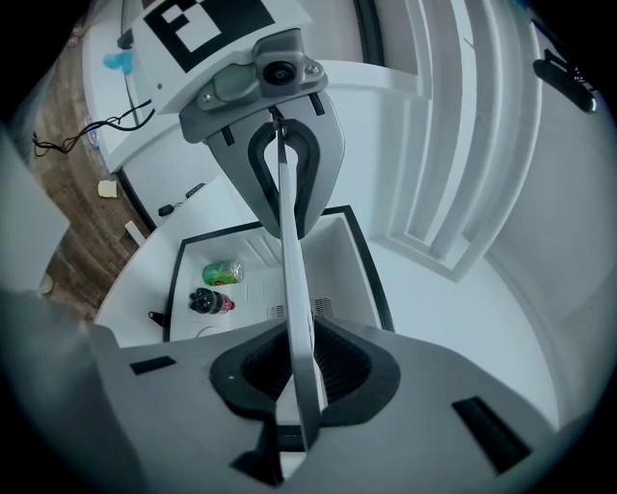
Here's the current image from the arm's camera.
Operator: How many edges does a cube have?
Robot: Twelve edges
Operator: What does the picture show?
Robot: A fisheye view past a grey gripper shows a white, dark-edged bin holding a green item and a dark bottle, with white surfaces around it and a wooden floor to the left.
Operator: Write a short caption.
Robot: A gripper held over a white bin with two drink containers inside.
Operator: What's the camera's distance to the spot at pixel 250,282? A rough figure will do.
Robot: 16 inches
